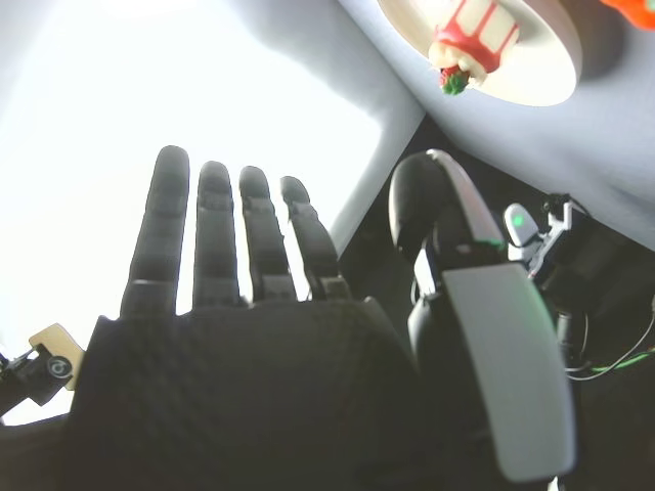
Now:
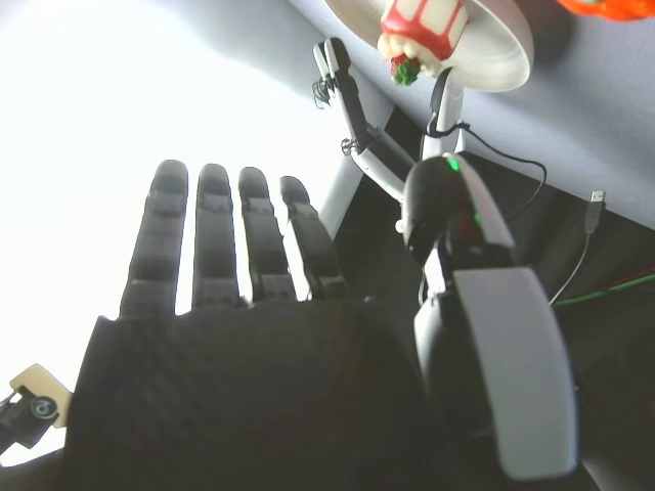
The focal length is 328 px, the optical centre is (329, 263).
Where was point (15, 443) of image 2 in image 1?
[27, 398]
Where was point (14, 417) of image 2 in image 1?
[30, 373]
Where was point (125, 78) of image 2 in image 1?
[170, 57]
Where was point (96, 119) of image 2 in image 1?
[137, 94]
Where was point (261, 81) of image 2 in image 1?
[300, 75]
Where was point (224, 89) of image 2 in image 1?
[263, 79]
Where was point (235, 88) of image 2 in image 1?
[274, 79]
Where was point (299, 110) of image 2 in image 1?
[333, 108]
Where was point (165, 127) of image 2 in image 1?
[202, 110]
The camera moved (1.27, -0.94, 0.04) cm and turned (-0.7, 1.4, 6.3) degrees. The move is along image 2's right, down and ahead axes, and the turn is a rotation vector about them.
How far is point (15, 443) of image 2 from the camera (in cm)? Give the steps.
In image 1: (27, 398)
Lens distortion: too large to triangulate
Depth ≈ 19.2 cm
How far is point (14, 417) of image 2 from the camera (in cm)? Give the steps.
In image 1: (30, 373)
Lens distortion: too large to triangulate
Depth ≈ 19.4 cm
